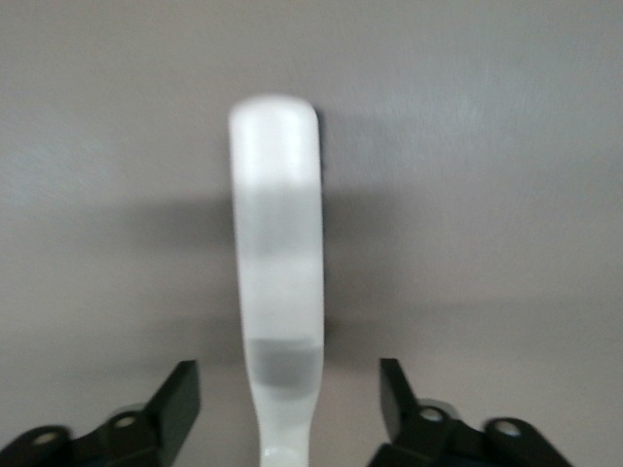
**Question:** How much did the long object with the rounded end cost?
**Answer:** I can't tell its price from the photo.

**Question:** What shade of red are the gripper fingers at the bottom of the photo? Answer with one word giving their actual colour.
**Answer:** Black

**Question:** Say the depth of the surface at (243,184). Give it in centimetres. No need to be exact.
**Answer:** 17

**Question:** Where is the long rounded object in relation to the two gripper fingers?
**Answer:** It lies between the two gripper fingers, extending beyond them.

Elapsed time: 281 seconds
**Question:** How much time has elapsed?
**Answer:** The elapsed time is 281 seconds.

**Question:** which one is more distant the surface at (348,62) or the brush handle @ (277,244)
**Answer:** surface at (348,62)

**Question:** In this picture, how far from the camera is the surface at (573,157), in centimetres? No need to be exact.
**Answer:** 19

**Question:** Estimate how far the surface at (348,62) lies from the brush handle @ (277,244) in the physical scene. Give it in centimetres. No need to be exact.
**Answer:** 10

